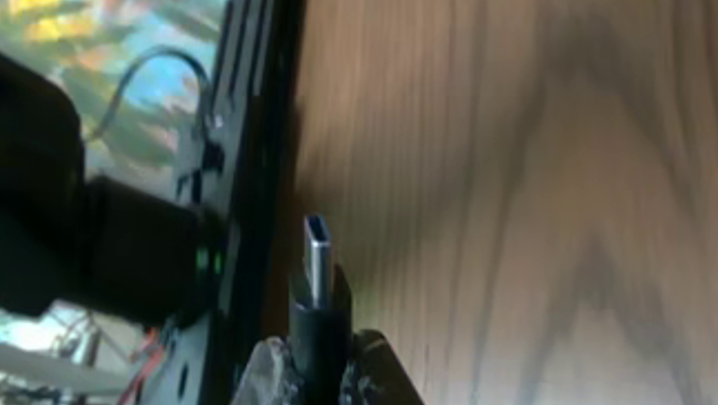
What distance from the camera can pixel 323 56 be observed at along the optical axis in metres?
0.392

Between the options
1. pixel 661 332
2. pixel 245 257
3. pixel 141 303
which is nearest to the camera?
pixel 661 332

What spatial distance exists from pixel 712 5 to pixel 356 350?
0.631 ft

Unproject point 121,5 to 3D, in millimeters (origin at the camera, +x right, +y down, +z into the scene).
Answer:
(-354, -292, 1026)

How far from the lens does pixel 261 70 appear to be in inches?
15.53

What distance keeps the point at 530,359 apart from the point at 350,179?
130 millimetres

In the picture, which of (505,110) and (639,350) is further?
(505,110)

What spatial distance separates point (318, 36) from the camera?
40.2 cm

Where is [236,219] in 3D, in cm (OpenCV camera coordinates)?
(-6.0, 0.8, 35.0)

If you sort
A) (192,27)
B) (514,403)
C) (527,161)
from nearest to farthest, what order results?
(514,403)
(527,161)
(192,27)

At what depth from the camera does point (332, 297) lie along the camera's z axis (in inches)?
3.55

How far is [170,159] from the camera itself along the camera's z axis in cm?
142.4

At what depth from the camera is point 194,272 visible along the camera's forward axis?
13.22 inches

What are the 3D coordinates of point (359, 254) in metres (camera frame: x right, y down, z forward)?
(-0.001, 0.022, 0.312)

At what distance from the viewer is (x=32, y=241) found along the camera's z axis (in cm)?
28.1

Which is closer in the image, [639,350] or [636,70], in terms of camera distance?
[639,350]

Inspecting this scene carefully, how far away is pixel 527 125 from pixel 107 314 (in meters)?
0.199

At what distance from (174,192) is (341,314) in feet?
1.092

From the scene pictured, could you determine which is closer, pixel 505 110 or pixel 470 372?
pixel 470 372

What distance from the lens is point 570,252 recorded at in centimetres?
23.5

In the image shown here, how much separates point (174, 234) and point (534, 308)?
0.172 metres

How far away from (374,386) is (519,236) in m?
0.180

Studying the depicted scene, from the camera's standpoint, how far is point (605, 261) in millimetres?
225
